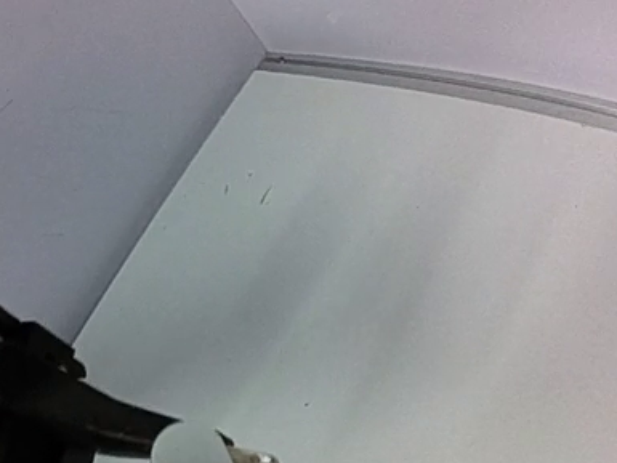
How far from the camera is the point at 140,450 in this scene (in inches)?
5.78

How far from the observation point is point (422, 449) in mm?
428

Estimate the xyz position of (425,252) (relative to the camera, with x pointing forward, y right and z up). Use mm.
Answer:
(525, 113, -19)

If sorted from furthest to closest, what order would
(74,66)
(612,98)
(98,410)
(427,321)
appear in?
(74,66) → (612,98) → (427,321) → (98,410)

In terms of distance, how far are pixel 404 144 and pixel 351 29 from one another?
18.6 centimetres

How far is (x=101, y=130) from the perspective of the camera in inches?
25.50

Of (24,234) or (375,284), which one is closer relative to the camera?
(375,284)

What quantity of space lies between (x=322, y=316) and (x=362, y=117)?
0.252 meters

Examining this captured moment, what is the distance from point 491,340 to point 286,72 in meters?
0.486

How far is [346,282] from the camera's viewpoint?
1.785 feet

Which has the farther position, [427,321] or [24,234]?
[24,234]

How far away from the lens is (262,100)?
753mm

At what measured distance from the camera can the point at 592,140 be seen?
1.662ft

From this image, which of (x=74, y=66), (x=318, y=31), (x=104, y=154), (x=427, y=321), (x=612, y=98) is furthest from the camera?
(x=318, y=31)

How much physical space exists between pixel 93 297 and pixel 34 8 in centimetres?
38.1

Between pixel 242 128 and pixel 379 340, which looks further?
pixel 242 128

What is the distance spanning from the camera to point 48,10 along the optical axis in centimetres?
54.8

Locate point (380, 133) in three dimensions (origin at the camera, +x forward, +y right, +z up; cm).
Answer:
(62.8, 8.4, 11.2)

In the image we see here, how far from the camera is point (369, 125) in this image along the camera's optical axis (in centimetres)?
64.1

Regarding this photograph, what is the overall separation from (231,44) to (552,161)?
479mm

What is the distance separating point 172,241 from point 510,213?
0.406 metres

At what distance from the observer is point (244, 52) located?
2.606 ft

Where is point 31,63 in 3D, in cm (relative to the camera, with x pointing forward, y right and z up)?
(55.1, -30.7, 19.7)
